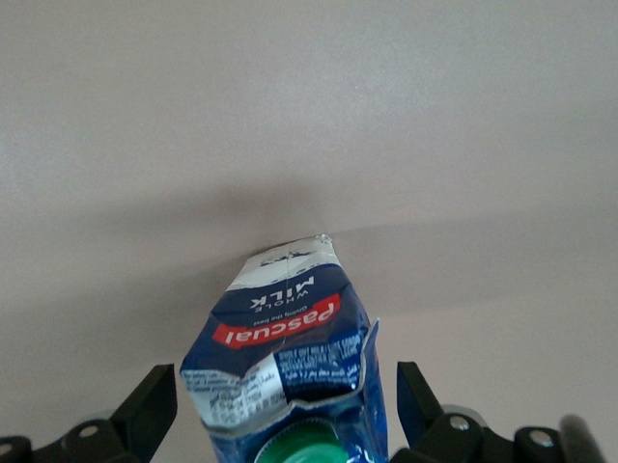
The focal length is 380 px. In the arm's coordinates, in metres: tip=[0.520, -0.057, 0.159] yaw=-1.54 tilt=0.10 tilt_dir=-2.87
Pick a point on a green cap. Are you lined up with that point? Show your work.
Green cap: at (310, 441)
Going straight down, the gripper lands at: (286, 368)
Offset right in the image ≈ 0.009 m
Offset up in the image ≈ -0.001 m
Image right, in the arm's axes = (cos(yaw), sin(yaw)) = (cos(-1.54), sin(-1.54)) = (0.031, -1.000)
Image up, in the arm's axes = (-sin(yaw), cos(yaw)) = (1.000, 0.031)
Move = offset right × image right + offset up × image up = 0.009 × (0.031, -1.000) + (-0.001) × (1.000, 0.031) = (-0.001, -0.009) m
New position = tip + move = (0.520, -0.057) + (-0.001, -0.009) = (0.519, -0.066) m
Length of the move = √((-0.001)² + (-0.009)²) = 0.009 m
Lined up (within 0.02 m)? 0.009 < 0.02, so yes
